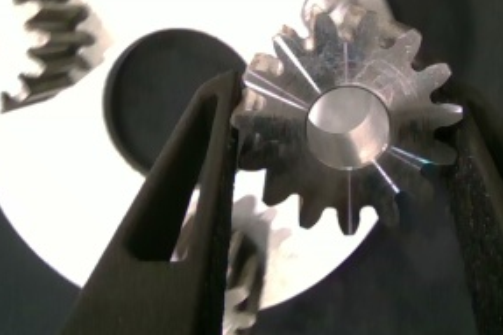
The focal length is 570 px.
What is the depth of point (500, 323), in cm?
8.6
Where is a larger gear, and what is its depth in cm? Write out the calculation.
Location: (365, 135)
Edge pixels: (256, 57), (421, 173)
Size in the image = sqrt((421 - 256)^2 + (173 - 57)^2) = 202 px
Real size: about 3.7 cm
Depth = focal length * real size / size in the image = 570 * 3.7 / 202 = 10.4 cm
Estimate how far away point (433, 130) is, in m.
0.10
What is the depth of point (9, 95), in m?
0.15
